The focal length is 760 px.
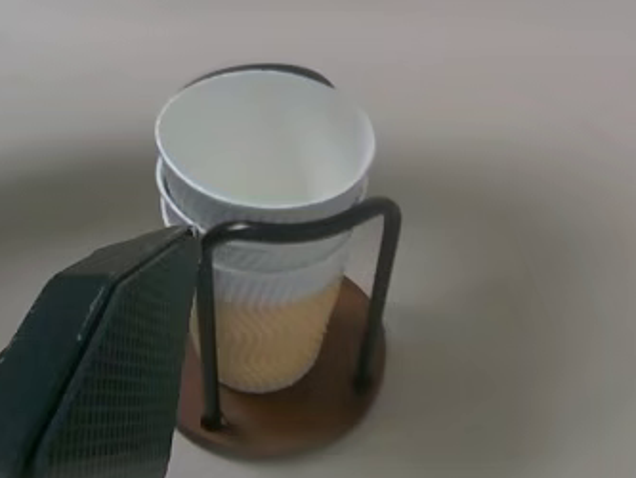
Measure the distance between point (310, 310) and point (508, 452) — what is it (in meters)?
0.110

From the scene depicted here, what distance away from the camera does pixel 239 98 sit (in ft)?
0.897

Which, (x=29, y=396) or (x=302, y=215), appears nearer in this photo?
(x=29, y=396)

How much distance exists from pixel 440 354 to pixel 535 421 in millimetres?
50

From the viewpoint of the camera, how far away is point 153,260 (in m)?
0.085

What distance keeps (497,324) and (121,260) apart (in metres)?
0.298

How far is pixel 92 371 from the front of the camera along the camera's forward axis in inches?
2.73

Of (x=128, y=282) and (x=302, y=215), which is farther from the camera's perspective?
(x=302, y=215)

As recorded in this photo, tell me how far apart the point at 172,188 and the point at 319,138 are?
0.176ft

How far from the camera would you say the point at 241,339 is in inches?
11.01

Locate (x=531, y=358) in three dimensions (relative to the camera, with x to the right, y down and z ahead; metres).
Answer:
(0.099, 0.055, 0.346)

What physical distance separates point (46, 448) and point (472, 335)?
1.005ft

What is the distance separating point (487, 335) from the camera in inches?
13.92

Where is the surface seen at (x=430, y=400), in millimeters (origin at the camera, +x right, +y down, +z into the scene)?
(49, 69, 329)

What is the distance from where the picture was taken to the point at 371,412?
324 mm

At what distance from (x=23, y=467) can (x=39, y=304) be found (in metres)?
0.019

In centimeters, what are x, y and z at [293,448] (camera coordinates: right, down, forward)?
(-0.9, 8.3, 30.8)

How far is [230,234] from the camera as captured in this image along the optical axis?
0.233 meters

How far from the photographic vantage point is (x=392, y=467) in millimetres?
308

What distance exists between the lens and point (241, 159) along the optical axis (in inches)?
10.42
